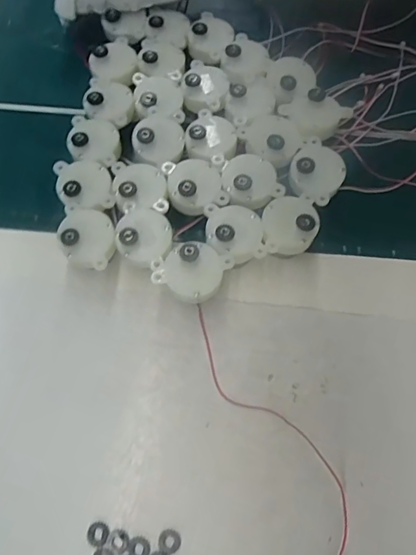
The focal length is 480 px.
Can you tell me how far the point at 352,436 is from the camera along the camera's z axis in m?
0.251

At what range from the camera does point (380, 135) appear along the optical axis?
33.0 centimetres

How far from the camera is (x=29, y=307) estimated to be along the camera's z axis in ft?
0.928

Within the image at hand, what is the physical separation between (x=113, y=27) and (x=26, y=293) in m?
0.197

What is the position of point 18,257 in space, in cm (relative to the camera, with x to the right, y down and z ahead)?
(-11.7, -1.2, 29.3)

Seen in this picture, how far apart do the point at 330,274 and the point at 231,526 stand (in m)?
0.146

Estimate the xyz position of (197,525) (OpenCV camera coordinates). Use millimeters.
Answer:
(-5, 119, 234)

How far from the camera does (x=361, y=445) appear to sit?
0.249 m

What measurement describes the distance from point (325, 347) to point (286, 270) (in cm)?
5.1

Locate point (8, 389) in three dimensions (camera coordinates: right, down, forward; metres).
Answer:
(-0.111, 0.062, 0.266)

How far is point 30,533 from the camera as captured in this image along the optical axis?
23.2 cm

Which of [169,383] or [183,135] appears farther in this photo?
[183,135]

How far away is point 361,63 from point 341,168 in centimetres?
11.7

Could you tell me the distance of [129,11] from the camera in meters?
0.334

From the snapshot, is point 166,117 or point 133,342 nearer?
point 133,342

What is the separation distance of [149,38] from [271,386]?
246 mm

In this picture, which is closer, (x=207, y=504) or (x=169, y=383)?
(x=207, y=504)

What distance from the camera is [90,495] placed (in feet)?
0.782

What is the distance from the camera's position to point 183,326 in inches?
10.80

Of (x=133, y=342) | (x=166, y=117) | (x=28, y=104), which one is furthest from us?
(x=28, y=104)

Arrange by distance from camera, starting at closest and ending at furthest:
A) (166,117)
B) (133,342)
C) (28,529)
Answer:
(28,529), (133,342), (166,117)

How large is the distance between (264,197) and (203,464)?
151mm

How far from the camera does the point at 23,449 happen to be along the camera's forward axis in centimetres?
25.3
